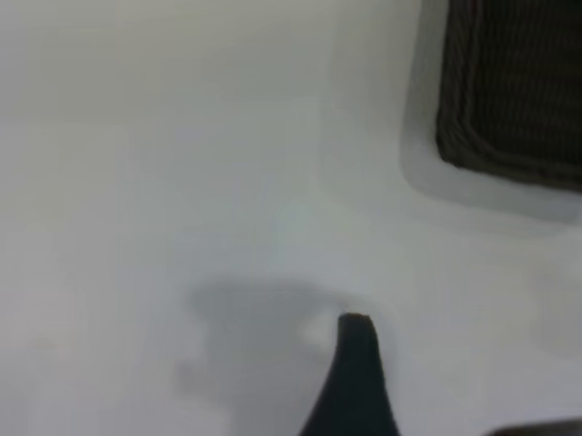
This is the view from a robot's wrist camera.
- the surface at (5, 242) to the surface at (488, 42) dist: 422 millimetres
- the black basket located at (509, 91) depth value: 454 millimetres
- range to the surface at (256, 371): 438 millimetres
- distance from camera to the surface at (257, 107): 465 millimetres
- the surface at (5, 242) depth: 448 millimetres
- the surface at (226, 320) depth estimate: 443 millimetres
